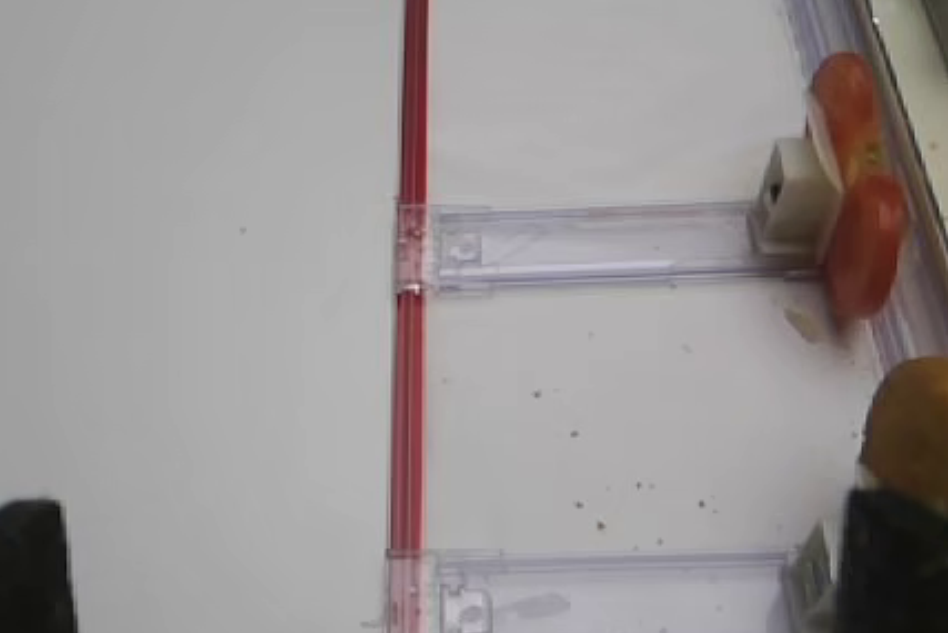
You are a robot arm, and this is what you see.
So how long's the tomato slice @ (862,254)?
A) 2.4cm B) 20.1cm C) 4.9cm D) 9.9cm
C

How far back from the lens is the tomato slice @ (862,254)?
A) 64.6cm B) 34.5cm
B

